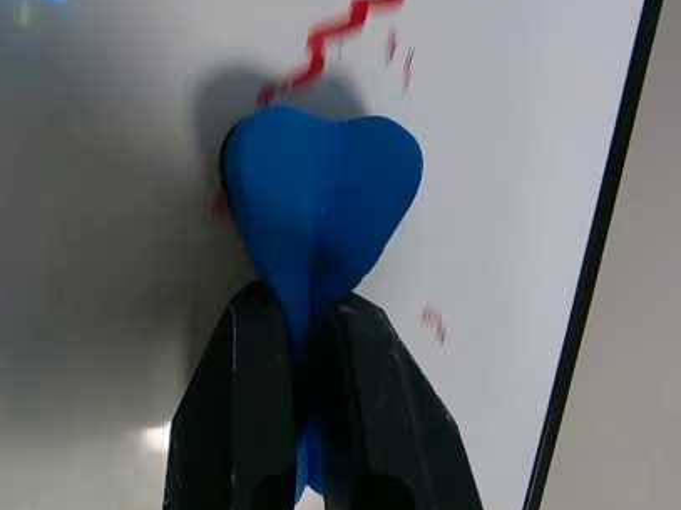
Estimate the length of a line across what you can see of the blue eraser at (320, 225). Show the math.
Physical size ≈ 3.3 cm
Edges: (221, 164), (375, 259)
Size in the image = √((375 - 221)² + (259 - 164)²) = 181 px
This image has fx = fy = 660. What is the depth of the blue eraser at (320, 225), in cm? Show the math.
Distance from the camera = focal length × physical size / size in the image = 660 × 3.3 / 181 = 12.0 cm
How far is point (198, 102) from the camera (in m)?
0.121
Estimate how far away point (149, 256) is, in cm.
12.5
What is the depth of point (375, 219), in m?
0.120
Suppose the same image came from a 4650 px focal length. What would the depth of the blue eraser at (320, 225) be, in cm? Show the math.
Distance from the camera = focal length × physical size / size in the image = 4650 × 3.3 / 181 = 84.8 cm
